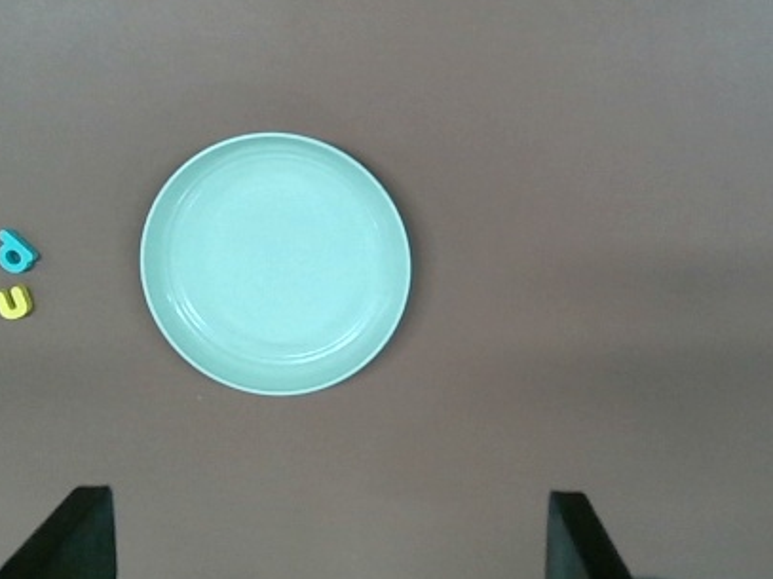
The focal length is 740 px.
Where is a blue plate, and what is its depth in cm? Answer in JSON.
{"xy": [274, 242], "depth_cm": 55.5}
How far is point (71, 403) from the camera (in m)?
0.590
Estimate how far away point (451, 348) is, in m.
0.578
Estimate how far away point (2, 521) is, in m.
0.612
